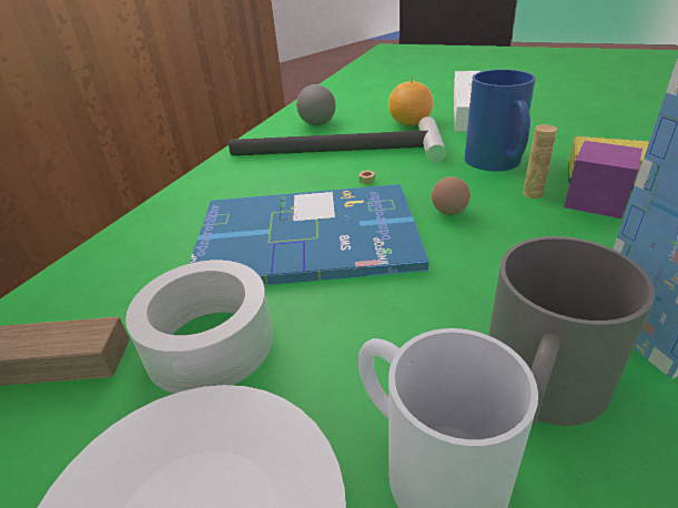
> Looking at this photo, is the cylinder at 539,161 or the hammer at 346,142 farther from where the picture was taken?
hammer
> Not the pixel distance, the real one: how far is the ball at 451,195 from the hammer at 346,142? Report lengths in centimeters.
23.2
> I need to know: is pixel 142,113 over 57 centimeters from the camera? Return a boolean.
True
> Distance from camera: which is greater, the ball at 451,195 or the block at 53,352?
ball
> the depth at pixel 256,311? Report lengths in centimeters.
34.9
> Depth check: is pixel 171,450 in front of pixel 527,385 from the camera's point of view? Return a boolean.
False
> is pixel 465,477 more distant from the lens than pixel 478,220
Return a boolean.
False
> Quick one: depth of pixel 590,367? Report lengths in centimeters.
27.6
